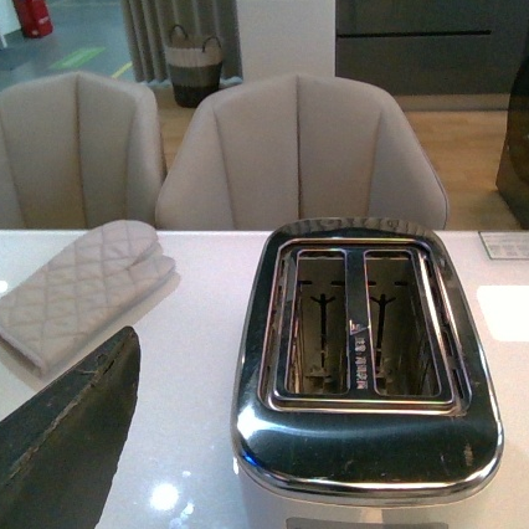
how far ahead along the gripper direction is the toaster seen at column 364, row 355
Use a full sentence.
The axial distance from the jaws to the toaster seen at column 364, row 355 is 15.3 cm.

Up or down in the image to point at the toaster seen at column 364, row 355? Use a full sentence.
Going by the hand-eye camera, the hand must shift toward the toaster seen at column 364, row 355 down.

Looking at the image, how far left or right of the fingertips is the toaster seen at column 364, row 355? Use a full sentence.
For the fingers to line up with the toaster seen at column 364, row 355, the hand should shift 3.0 cm right.

